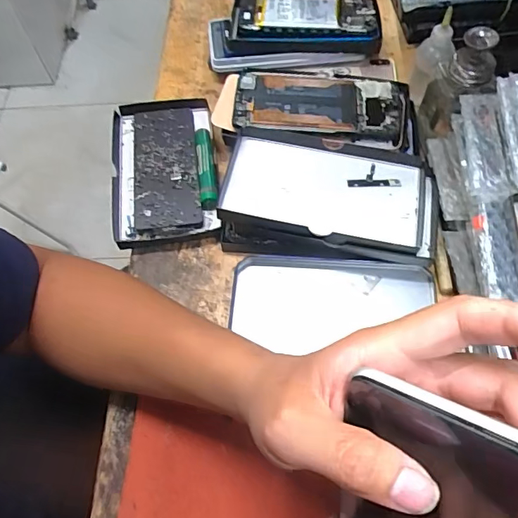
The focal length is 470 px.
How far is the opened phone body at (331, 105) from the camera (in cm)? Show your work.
Endpoints: (235, 95), (408, 115)
Physical span ≈ 17.9 cm
Span in the image = √((408 − 235)² + (115 − 95)²) = 174 px
Depth = focal length × physical span ÷ span in the image = 470 × 17.9 ÷ 174 = 48.4 cm
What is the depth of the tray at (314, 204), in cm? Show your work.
Endpoints: (225, 173), (436, 216)
Physical span ≈ 20.0 cm
Span in the image = √((436 − 225)² + (216 − 173)²) = 215 px
Depth = focal length × physical span ÷ span in the image = 470 × 20.0 ÷ 215 = 43.7 cm
